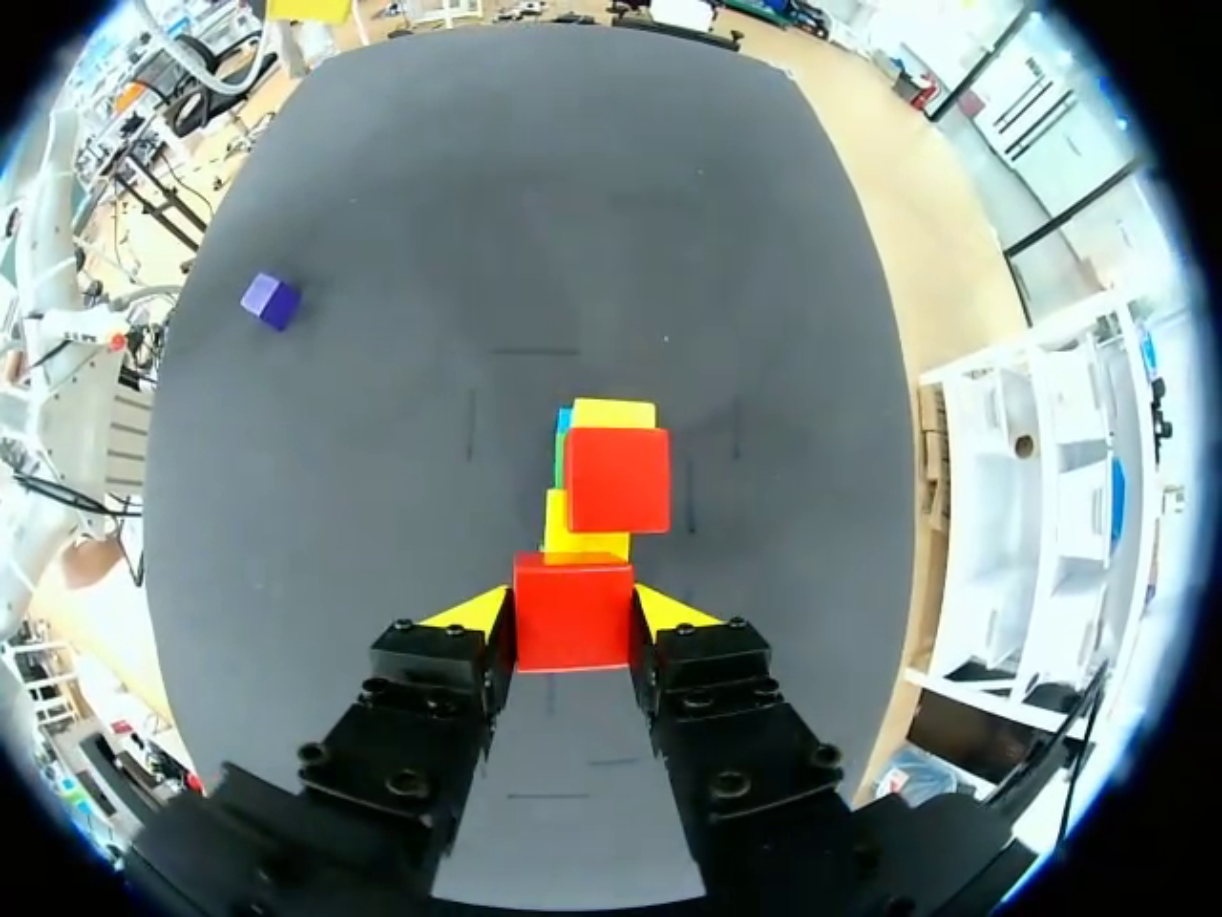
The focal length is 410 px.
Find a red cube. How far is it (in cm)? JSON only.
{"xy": [617, 469], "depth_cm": 11.4}
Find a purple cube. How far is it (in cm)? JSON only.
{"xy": [270, 297], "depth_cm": 19.9}
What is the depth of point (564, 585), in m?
0.109
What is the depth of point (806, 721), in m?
0.220
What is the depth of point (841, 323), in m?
0.263
